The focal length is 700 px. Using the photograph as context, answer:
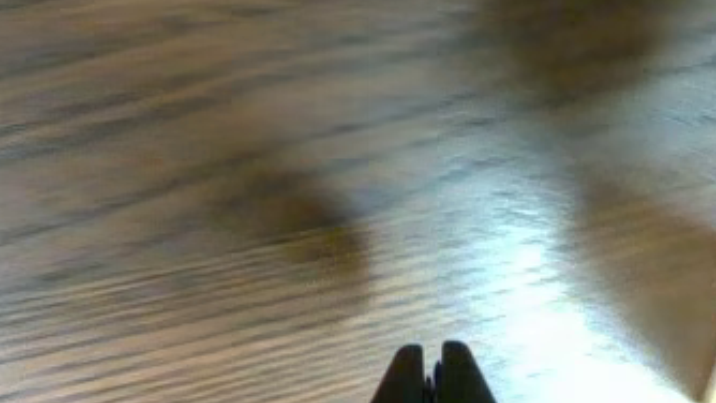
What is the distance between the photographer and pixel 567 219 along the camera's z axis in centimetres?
11.1

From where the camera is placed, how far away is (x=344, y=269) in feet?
0.339

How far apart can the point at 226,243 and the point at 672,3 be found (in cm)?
7.3

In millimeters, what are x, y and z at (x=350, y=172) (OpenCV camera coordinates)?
(-1, -4, 97)

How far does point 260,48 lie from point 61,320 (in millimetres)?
44

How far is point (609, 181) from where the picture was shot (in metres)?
0.109

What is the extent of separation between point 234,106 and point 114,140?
0.015 meters

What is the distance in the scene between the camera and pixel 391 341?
0.112 metres

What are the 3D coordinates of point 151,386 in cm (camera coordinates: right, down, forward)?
(-2.8, 2.6, 10.4)

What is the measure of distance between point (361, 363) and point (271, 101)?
0.150 feet

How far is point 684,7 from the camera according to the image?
98 mm

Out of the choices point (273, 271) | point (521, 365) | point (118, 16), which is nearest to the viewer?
point (118, 16)

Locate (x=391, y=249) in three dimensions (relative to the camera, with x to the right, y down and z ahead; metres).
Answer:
(0.005, 0.007, 0.104)

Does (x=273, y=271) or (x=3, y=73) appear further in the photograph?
(x=273, y=271)

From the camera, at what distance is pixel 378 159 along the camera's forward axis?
0.097 m

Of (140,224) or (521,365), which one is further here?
(521,365)

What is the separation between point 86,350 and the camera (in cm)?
9.9

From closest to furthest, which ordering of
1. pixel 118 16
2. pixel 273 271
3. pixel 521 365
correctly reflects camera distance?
pixel 118 16 < pixel 273 271 < pixel 521 365

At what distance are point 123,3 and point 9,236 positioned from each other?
32 millimetres

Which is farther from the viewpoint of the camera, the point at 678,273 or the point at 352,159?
the point at 678,273

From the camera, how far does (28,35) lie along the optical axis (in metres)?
0.079

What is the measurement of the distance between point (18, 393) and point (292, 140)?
4.9cm

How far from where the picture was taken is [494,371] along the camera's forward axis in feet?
0.397
